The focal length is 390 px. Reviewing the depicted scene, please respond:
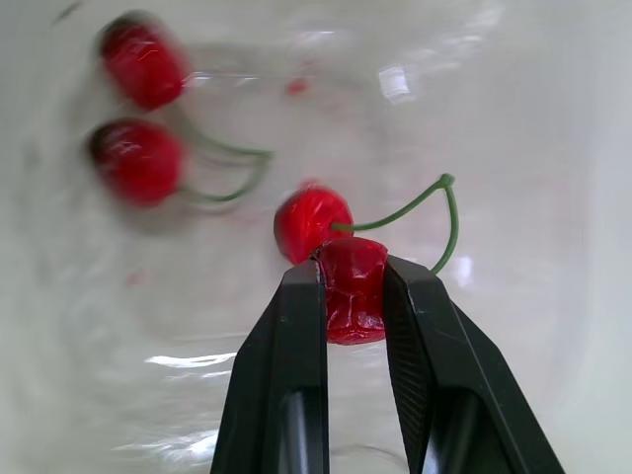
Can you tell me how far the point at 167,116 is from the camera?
142 mm

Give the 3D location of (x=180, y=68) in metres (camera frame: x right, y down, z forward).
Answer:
(-0.046, -0.056, 0.127)

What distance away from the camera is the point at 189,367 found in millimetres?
152

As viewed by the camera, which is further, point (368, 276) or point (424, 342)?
point (368, 276)

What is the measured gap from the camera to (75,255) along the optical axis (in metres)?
0.140

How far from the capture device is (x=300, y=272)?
0.295ft

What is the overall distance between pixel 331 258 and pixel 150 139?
75 millimetres

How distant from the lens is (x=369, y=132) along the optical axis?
0.531 feet

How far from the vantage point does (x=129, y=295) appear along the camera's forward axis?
146 mm

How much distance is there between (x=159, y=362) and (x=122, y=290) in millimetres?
31

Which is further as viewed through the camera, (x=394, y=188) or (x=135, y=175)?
(x=394, y=188)

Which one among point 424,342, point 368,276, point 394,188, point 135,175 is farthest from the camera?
point 394,188

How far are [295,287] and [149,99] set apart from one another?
9.0 cm

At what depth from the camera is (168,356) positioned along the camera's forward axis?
150mm

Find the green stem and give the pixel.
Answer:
(453, 212)

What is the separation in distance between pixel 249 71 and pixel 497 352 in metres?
0.131

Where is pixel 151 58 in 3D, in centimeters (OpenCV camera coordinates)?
(-5.3, -5.7, 12.1)

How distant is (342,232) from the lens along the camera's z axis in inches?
4.78
